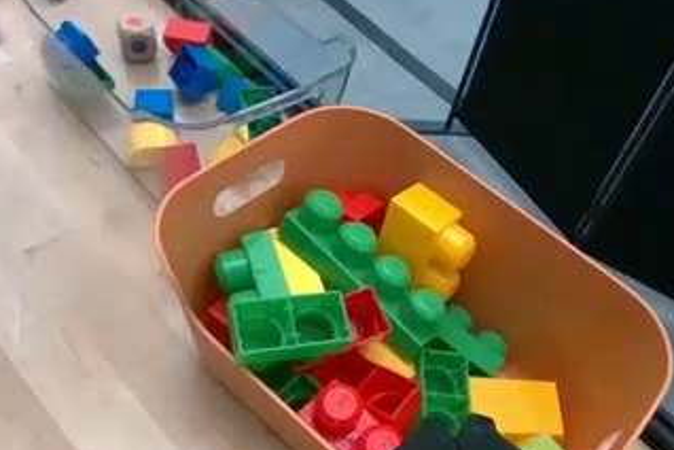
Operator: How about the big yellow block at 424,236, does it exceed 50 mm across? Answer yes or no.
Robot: Yes
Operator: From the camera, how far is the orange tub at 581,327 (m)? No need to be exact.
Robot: 0.43 m
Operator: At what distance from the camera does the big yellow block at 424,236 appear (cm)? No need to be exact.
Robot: 44 cm
